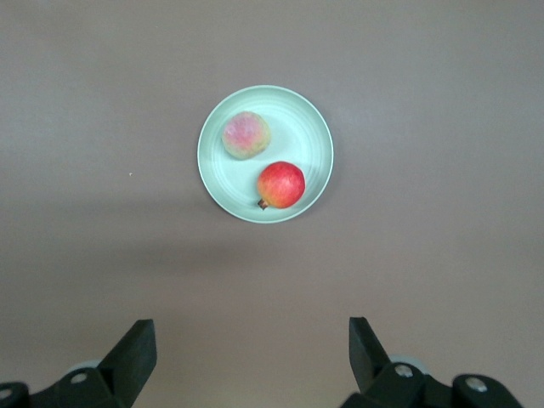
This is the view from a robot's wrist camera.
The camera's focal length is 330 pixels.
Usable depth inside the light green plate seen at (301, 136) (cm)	1.7
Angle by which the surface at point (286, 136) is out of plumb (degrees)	89
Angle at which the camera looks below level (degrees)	82
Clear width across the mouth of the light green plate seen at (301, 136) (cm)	21.1
